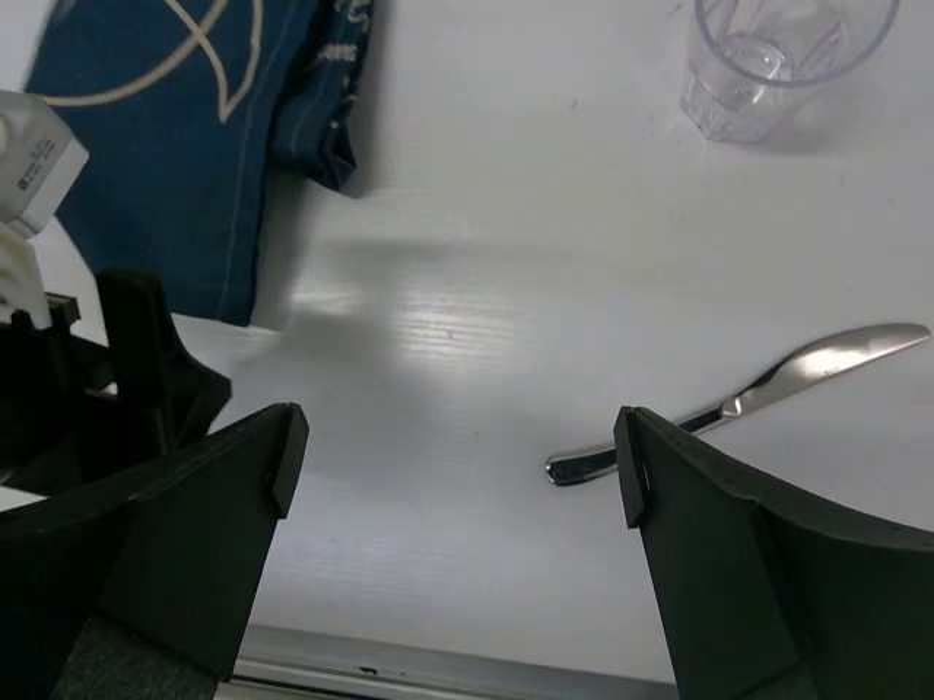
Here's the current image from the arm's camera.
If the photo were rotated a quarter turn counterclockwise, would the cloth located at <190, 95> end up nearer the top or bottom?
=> bottom
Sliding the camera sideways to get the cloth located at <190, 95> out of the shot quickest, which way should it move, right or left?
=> right
